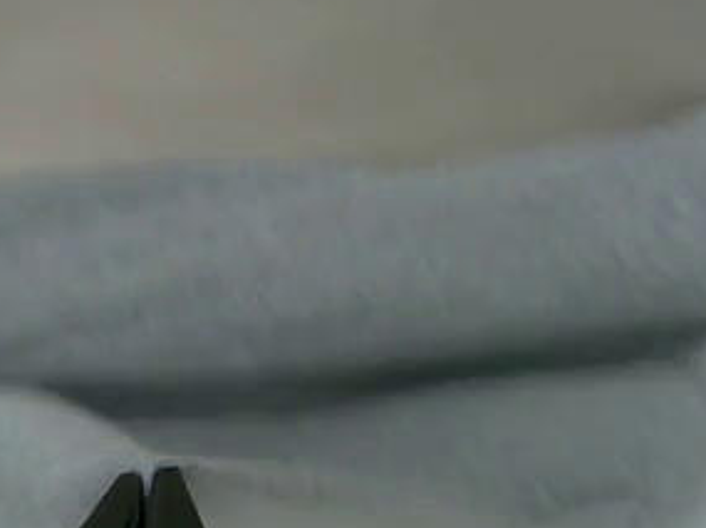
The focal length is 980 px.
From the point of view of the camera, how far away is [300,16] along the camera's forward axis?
1.768 ft

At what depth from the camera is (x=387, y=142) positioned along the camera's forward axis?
24.57 inches

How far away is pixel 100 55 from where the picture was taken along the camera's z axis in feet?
1.92

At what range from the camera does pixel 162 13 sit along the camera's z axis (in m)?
0.55

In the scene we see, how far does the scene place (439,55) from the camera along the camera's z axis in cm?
55.3

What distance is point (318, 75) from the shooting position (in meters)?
0.58

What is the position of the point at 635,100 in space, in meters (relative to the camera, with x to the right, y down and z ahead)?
(0.149, -0.086, 0.569)

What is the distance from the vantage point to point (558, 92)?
0.57 m

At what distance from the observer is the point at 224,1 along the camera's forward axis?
1.758ft

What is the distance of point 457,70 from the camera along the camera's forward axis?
0.56 meters

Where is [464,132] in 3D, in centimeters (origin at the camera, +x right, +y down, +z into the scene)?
(6.3, -7.6, 60.7)
